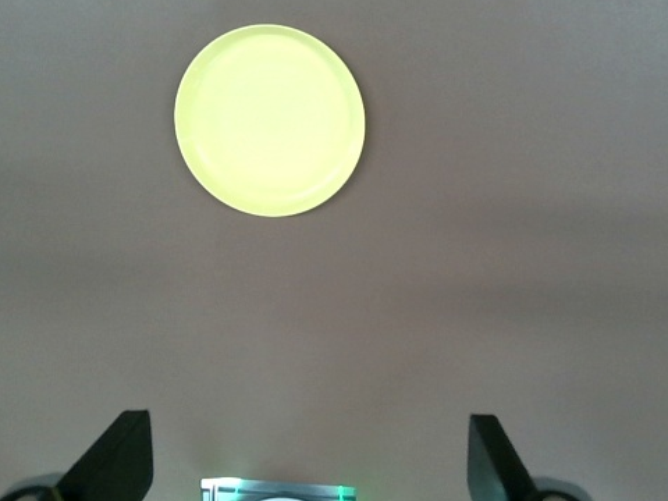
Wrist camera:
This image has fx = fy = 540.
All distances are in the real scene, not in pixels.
dist pixel <446, 20> to pixel <199, 276>? Tell me briefly.
Taking depth into account, pixel <446, 20> and pixel <199, 276> are 36.7cm apart.
Quick one: depth of pixel <528, 486>? Tell me briefly.
From the lens, pixel <528, 486> is about 11.6cm away.
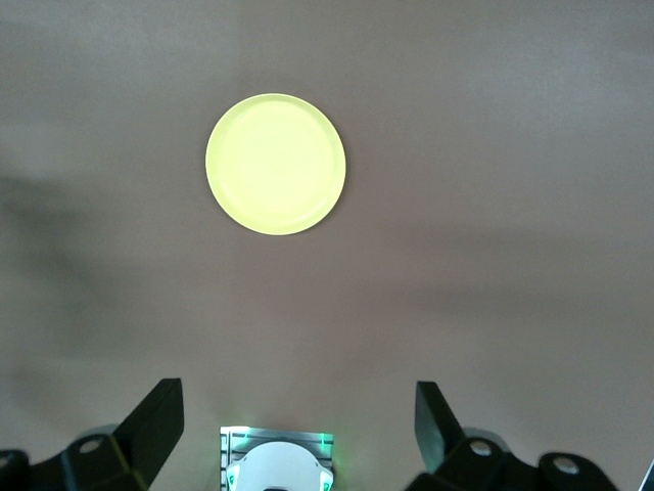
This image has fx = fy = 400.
dist pixel <348, 133> to pixel <498, 398>? Tell me briefly.
Taking depth into account, pixel <348, 133> and pixel <498, 398> are 49.5cm apart.
Quick one: depth of pixel <525, 266>? Tell me briefly.
From the lens, pixel <525, 266> is about 58.4cm away.
